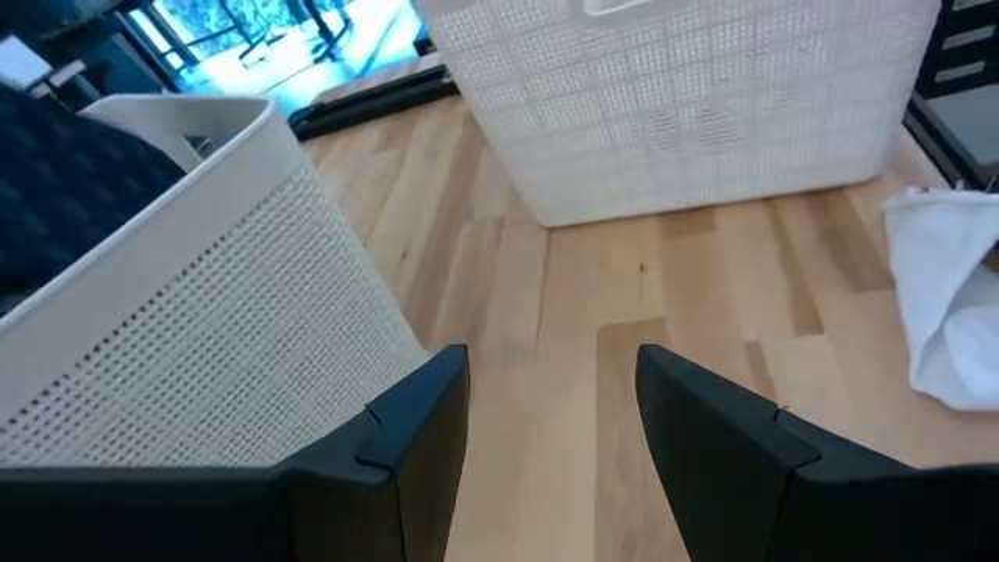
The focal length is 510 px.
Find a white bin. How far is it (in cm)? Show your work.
Pixel: (657, 103)
Edges: (475, 113), (903, 113)
Size in the image = 903 - 475 = 428 px
Real size ≈ 27.0 cm
Depth = focal length · real size / size in the image = 510 · 27.0 / 428 = 32.2 cm
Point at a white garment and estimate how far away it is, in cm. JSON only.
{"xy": [942, 220], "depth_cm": 26.6}
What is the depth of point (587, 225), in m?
0.42
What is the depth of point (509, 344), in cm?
36.8
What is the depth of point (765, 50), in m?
0.29
